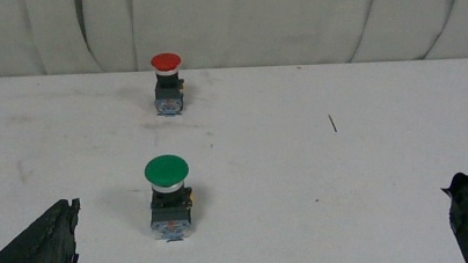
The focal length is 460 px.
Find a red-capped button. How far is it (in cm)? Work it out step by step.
Position in the image: (165, 63)
Endpoints: (151, 62), (180, 62)
Span in the image = 180 - 151 = 29 px
Real span: about 3.7 cm
Distance from the camera = focal length * real span / span in the image = 460 * 3.7 / 29 = 58.7 cm
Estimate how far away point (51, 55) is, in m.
0.69
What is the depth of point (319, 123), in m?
0.58
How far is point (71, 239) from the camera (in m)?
0.10
